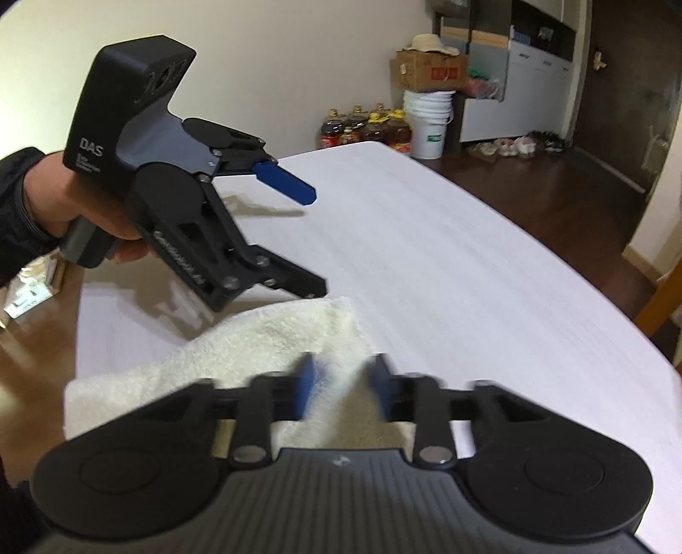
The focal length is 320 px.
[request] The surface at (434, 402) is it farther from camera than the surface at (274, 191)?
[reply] No.
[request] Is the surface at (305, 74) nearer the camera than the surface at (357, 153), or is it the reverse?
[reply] The surface at (357, 153).
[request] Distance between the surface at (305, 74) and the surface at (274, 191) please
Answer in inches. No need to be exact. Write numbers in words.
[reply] Fifty-nine inches.
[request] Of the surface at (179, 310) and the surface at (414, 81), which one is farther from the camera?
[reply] The surface at (414, 81).
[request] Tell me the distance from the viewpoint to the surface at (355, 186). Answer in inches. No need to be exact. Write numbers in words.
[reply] Twelve inches.
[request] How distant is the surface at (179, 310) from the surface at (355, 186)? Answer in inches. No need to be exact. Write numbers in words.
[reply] Eight inches.
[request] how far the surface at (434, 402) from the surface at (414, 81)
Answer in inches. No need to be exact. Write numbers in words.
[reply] Seventy-three inches.
